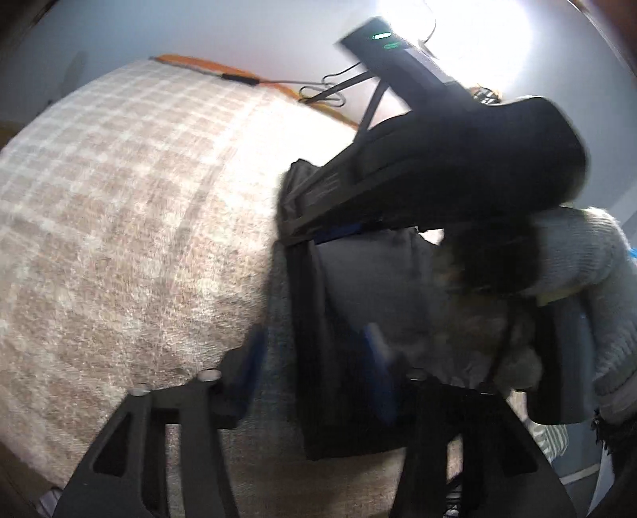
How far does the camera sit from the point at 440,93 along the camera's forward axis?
0.060 m

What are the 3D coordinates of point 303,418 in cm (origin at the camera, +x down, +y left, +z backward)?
(10.1, 0.8, -13.8)

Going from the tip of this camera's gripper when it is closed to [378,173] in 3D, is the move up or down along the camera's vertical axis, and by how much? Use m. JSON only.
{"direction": "up", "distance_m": 0.069}

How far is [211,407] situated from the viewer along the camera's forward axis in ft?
0.209

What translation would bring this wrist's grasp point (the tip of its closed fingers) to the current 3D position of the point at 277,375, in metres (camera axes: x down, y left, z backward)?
(0.039, 0.025, -0.020)

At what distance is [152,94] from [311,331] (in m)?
0.367

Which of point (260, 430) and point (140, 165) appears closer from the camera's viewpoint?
point (260, 430)

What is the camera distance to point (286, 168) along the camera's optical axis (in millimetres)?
269

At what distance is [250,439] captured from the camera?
0.393ft

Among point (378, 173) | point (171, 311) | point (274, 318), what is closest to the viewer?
point (378, 173)

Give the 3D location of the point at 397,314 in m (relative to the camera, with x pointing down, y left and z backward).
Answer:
(0.047, -0.077, -0.219)

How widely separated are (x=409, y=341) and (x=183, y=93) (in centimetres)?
42.5

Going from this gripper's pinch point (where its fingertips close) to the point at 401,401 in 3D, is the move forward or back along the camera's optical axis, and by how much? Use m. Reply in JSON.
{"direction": "back", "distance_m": 0.058}

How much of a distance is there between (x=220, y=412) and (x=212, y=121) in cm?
30.8

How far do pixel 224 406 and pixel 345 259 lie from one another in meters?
0.176

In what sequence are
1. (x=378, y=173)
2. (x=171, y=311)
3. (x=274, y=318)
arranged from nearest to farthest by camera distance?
(x=378, y=173) → (x=171, y=311) → (x=274, y=318)

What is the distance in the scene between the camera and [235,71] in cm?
38.1

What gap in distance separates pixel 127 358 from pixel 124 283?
0.050 metres

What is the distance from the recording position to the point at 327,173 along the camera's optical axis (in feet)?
0.381

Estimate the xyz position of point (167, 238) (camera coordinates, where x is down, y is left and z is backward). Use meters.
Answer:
(-0.019, 0.110, -0.158)

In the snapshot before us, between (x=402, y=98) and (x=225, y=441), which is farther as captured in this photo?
(x=225, y=441)

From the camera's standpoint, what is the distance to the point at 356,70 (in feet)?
1.294

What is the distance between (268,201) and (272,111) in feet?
0.683

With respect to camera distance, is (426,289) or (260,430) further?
(426,289)

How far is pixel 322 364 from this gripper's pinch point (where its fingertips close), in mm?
34

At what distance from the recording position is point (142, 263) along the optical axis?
140 millimetres

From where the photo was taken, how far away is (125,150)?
0.169 m
